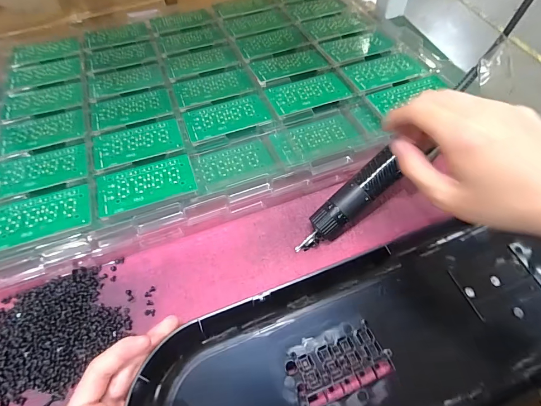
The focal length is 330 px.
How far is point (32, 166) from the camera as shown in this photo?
1.251ft

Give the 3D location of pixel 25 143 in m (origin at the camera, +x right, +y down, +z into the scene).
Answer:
(-0.316, -0.076, 0.402)

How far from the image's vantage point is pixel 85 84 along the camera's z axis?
465 mm

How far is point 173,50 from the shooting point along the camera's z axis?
0.508 m

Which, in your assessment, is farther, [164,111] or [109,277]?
[164,111]

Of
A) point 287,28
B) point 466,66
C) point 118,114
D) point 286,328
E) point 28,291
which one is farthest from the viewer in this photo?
point 466,66

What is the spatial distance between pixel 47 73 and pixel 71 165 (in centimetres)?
21.0

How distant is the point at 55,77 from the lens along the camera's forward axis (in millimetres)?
479

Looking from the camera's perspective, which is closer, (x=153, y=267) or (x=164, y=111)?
(x=153, y=267)

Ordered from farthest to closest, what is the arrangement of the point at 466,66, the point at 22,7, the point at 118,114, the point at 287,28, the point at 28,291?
the point at 466,66 > the point at 22,7 > the point at 287,28 > the point at 118,114 > the point at 28,291

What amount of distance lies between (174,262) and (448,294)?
11.83 inches

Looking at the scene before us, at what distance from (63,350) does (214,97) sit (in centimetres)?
33.8

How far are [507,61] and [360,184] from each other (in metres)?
2.105

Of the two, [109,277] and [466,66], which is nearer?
[109,277]

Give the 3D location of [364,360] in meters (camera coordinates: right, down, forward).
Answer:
(0.079, 0.133, 0.291)

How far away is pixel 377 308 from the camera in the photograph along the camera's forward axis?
38.4cm

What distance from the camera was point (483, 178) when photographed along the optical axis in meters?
0.223

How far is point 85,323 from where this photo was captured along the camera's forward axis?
0.320m

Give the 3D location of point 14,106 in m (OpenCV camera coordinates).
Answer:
(-0.357, -0.134, 0.433)

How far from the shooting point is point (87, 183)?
36.6 cm

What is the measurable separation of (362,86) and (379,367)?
335 mm

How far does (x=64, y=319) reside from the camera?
0.320 meters

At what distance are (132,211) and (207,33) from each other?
356 millimetres
